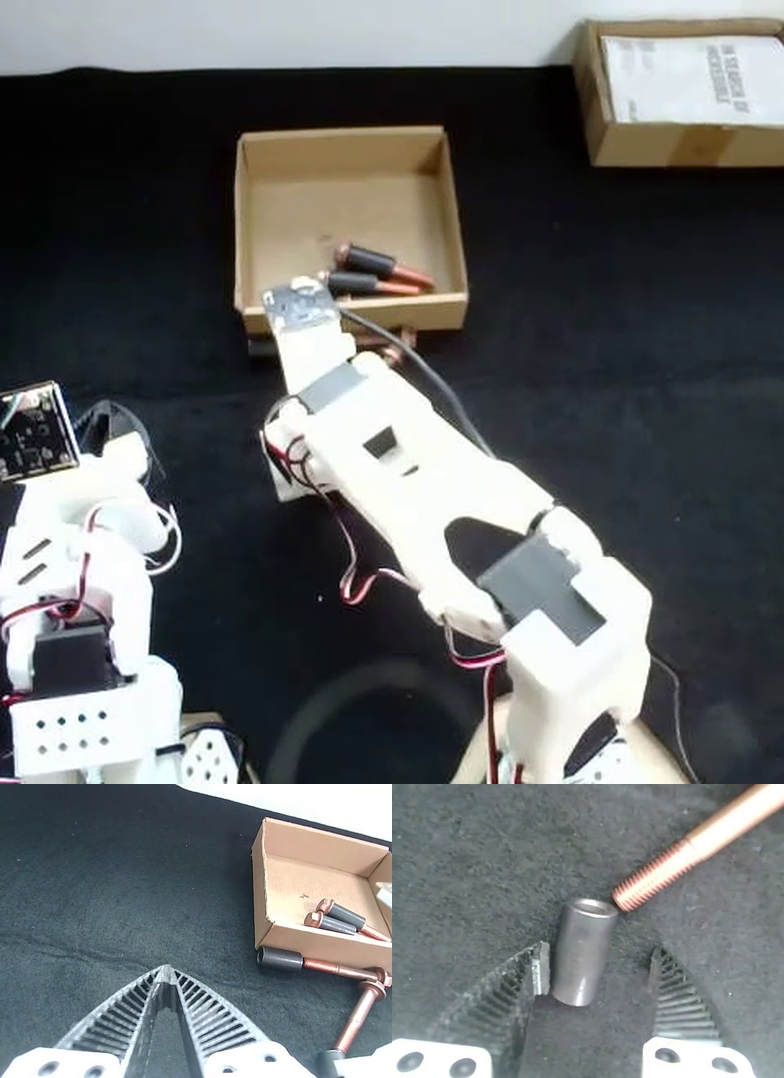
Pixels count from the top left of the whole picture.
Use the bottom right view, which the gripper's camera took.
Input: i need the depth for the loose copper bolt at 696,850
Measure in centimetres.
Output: approx. 10 cm
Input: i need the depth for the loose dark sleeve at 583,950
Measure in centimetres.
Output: approx. 11 cm
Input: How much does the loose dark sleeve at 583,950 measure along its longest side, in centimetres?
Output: approx. 4 cm
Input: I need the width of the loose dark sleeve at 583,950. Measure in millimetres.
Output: approx. 19 mm
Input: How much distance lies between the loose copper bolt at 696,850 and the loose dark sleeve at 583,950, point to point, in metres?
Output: approx. 0.05 m
